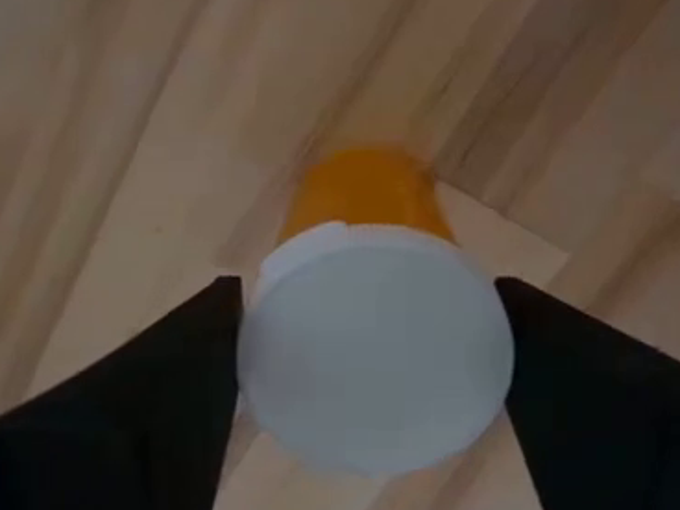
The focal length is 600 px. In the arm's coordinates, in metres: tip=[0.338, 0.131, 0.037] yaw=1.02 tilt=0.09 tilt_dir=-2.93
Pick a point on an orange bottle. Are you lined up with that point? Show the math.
Orange bottle: at (361, 268)
Going straight down, the gripper lands at: (375, 311)
Gap right in the picture ~ -0.003 m
Gap up in the picture ~ 0.017 m
Picture right, in the arm's axes = (cos(yaw), sin(yaw)) = (cos(1.02), sin(1.02)) = (0.523, 0.852)
Picture up, in the arm's axes = (-sin(yaw), cos(yaw)) = (-0.852, 0.523)
Move = gap right * picture right + gap up * picture up = -0.003 * (0.523, 0.852) + 0.017 * (-0.852, 0.523) = (-0.016, 0.006) m
New position = tip + move = (0.338, 0.131) + (-0.016, 0.006) = (0.322, 0.137) m
Length of the move = sqrt((-0.016)**2 + 0.006**2) = 0.017 m
Lined up (within 0.02 m)? 0.017 < 0.02, so yes
